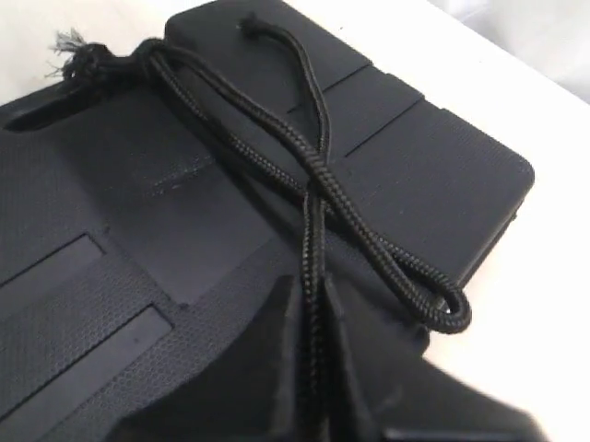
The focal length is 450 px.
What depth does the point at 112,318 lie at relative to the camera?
0.491 ft

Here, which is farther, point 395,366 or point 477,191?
point 477,191

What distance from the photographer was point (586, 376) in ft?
0.771

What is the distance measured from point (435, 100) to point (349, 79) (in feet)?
0.497

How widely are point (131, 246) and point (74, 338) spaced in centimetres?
3.6

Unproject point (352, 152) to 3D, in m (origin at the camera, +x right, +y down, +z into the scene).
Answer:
(0.028, -0.024, 0.213)

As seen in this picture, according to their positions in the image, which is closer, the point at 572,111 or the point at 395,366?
the point at 395,366

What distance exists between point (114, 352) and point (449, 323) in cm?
11.2

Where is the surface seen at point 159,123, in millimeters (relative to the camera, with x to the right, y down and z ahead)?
(-60, -35, 204)

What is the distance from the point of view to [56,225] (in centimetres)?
16.6

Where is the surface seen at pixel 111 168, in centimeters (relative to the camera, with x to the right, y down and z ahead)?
(-7.4, -1.4, 18.6)

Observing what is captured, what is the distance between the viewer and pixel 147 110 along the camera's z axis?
0.208 m

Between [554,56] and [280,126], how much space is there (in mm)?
377

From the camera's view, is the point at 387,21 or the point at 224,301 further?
the point at 387,21

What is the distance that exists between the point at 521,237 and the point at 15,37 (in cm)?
36.3

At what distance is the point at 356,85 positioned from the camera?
0.798 ft

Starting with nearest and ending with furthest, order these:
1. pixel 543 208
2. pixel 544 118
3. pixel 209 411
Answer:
pixel 209 411, pixel 543 208, pixel 544 118

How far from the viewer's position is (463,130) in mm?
237

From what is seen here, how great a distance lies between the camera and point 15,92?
0.926 feet

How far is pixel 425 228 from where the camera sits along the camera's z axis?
193mm

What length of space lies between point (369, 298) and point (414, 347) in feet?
0.074

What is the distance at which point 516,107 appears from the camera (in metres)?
0.387

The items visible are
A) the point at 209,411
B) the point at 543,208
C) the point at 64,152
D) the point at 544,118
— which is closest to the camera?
the point at 209,411
